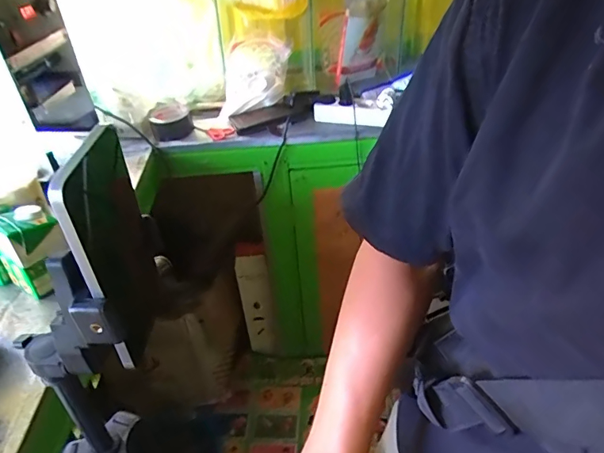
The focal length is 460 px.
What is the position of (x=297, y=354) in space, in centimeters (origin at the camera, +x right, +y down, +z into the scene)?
(-1.4, 42.3, 150.9)

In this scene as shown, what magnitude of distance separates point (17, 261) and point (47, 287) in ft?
0.18

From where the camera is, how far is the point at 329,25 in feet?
3.81

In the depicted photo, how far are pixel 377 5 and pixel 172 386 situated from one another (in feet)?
3.68

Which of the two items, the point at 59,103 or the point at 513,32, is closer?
the point at 513,32

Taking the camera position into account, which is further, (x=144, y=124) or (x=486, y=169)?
(x=144, y=124)

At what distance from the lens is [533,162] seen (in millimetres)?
214

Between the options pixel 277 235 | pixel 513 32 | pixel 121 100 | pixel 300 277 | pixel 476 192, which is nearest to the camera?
pixel 513 32

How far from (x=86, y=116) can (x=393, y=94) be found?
2.215 feet

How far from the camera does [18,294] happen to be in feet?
2.14

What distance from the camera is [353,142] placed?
3.345ft

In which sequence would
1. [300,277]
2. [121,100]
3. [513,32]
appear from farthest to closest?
[300,277] → [121,100] → [513,32]

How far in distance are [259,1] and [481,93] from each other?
0.93 meters

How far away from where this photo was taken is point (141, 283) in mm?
1151

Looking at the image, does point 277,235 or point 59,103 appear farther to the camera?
point 277,235

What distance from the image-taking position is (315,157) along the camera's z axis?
103.8 centimetres

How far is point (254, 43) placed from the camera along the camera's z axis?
3.349 ft

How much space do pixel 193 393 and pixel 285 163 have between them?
75.2 centimetres

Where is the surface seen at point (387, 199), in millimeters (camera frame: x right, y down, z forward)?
(66, -21, 355)

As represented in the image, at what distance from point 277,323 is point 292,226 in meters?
0.39

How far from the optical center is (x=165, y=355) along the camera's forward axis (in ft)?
4.00

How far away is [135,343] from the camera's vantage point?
114.7cm

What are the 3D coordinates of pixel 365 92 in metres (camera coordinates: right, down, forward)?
(0.156, -0.328, 1.117)
